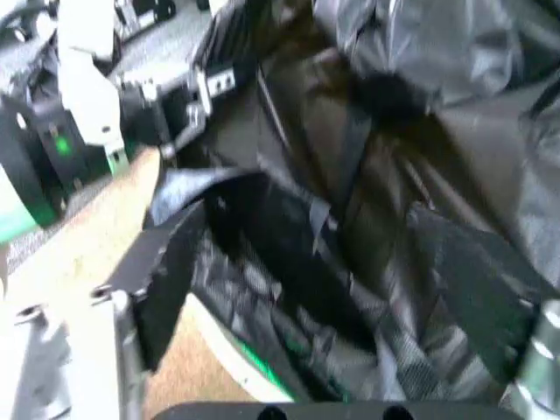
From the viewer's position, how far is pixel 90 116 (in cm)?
17.8

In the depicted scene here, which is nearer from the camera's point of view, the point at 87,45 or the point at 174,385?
the point at 87,45

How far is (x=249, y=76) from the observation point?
0.262 m

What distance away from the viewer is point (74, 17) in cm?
17.6

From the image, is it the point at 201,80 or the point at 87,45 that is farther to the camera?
the point at 201,80

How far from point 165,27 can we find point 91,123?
1.157m

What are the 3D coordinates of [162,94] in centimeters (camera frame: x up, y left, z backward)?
(6.0, 7.8, -19.4)

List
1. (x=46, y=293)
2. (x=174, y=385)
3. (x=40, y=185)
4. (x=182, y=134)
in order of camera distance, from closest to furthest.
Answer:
(x=40, y=185) < (x=182, y=134) < (x=174, y=385) < (x=46, y=293)

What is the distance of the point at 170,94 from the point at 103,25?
0.051 metres

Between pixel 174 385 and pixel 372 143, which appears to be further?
pixel 174 385

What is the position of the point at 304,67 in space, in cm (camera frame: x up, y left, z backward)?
(9.6, -2.5, -25.4)

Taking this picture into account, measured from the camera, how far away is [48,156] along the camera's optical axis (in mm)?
172

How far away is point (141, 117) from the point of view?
189 millimetres

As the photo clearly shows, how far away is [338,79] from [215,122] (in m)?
0.108

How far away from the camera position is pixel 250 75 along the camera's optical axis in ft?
0.863

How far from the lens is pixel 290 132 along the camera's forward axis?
256 millimetres

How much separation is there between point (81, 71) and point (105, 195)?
0.651 m

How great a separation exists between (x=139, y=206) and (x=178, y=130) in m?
0.563

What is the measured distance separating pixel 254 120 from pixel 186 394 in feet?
1.326

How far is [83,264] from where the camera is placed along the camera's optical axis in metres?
0.652

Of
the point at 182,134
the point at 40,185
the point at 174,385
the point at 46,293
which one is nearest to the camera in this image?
the point at 40,185

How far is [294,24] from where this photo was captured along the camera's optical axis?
253mm

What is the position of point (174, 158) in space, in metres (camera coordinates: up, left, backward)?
(0.031, 0.080, -0.222)
